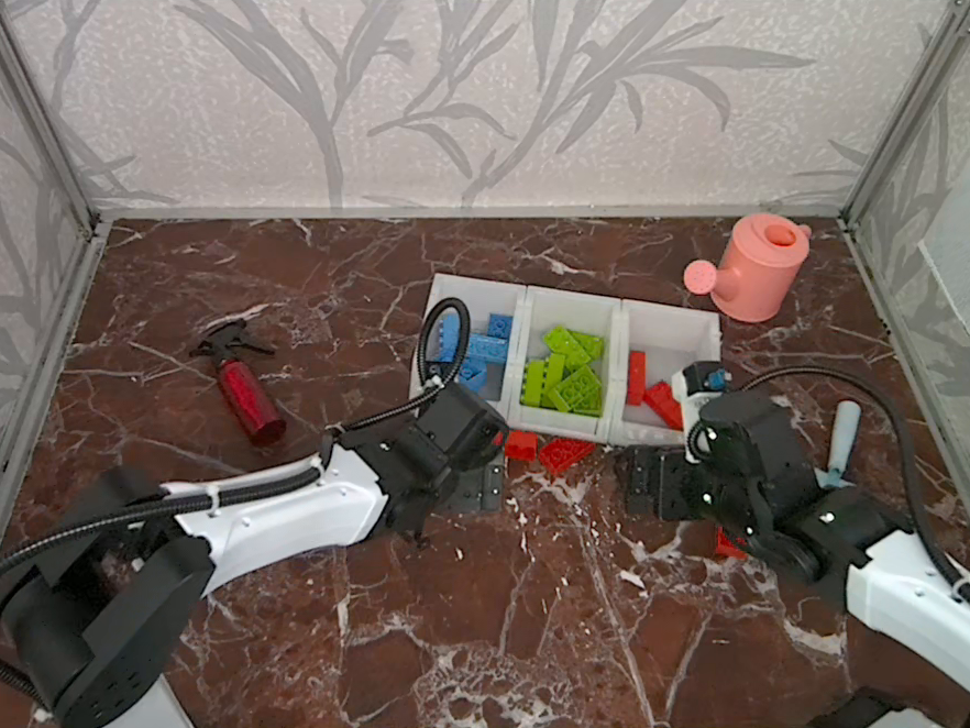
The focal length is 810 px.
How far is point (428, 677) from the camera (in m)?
0.82
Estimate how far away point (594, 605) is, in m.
0.86
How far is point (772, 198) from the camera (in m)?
1.27
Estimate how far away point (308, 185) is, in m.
1.24
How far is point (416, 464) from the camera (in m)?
0.70
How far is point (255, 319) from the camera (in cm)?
111.1
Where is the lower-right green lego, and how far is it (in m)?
(555, 396), 0.968 m
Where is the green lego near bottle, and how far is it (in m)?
(535, 372), 1.017 m
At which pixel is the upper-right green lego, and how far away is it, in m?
(561, 340), 1.058 m
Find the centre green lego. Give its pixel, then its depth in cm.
(582, 392), 98.2 cm
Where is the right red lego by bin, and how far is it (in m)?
(558, 456), 0.953 m
